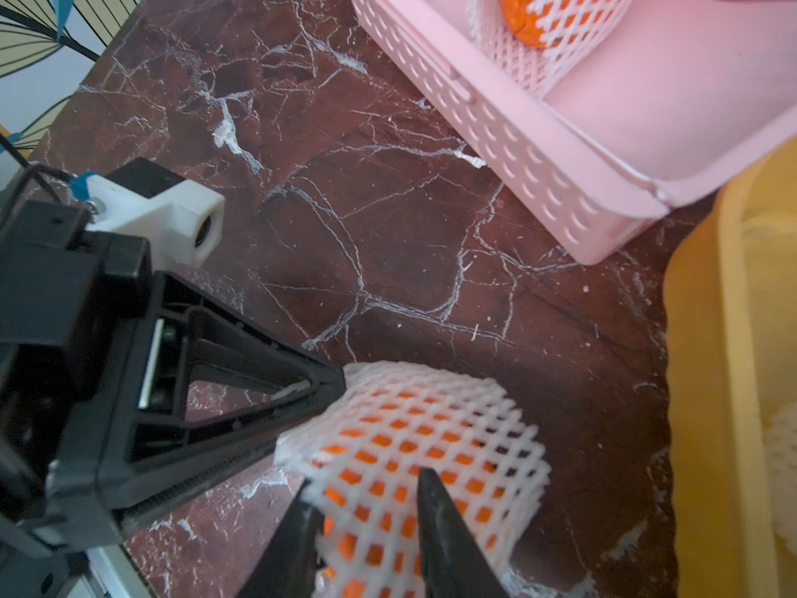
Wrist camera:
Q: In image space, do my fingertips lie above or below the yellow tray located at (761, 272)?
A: In the picture, the fingertips are below the yellow tray located at (761, 272).
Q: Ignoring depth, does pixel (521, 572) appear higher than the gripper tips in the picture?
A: No.
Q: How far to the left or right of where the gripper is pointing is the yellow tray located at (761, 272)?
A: The lateral move that lines the hand up with the yellow tray is 17.5 centimeters right.
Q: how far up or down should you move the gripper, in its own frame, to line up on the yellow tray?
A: In the gripper's frame, the yellow tray's up/down displacement from the approach line is 2.9 centimeters up.
